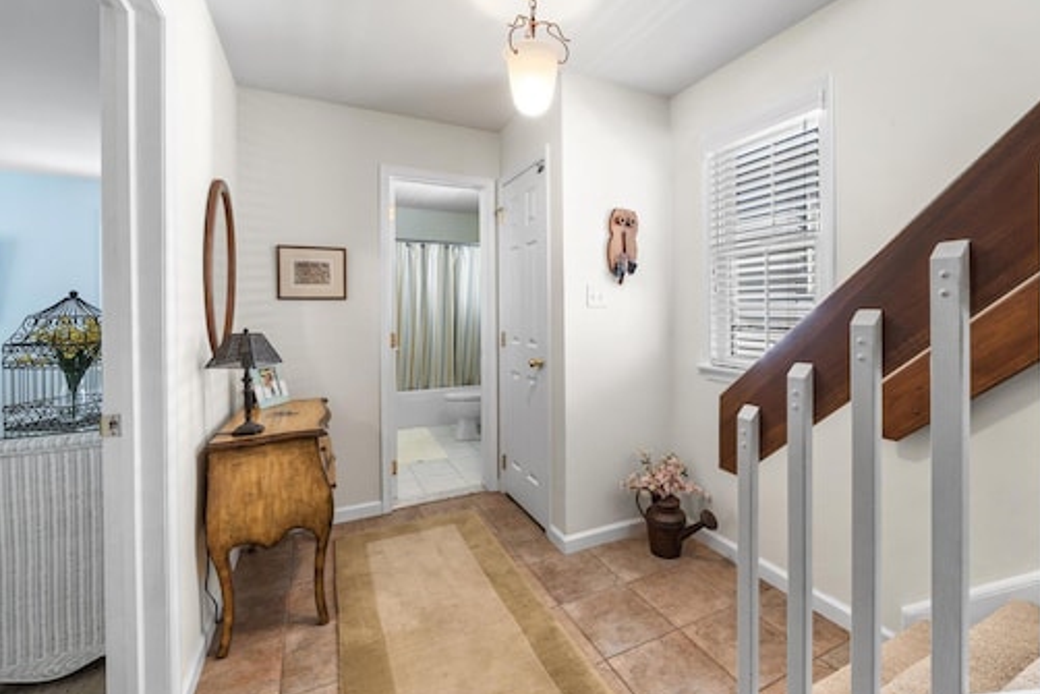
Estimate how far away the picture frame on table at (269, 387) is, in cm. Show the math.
Edge pixels: (271, 366), (271, 406)
Actual size ~ 19.4 cm
Size in the image = 406 - 366 = 40 px
Focal length ~ 510 px
Depth = focal length * actual size / size in the image = 510 * 19.4 / 40 = 247.3 cm
